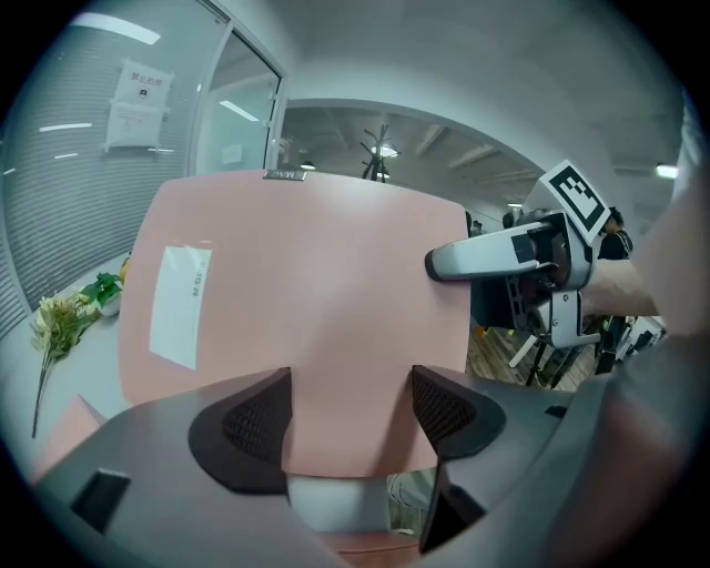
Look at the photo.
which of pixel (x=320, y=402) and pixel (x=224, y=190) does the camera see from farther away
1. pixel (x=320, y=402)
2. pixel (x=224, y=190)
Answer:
2.
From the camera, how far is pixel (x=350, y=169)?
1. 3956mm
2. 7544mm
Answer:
1.
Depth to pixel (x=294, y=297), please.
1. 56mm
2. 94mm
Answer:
2.
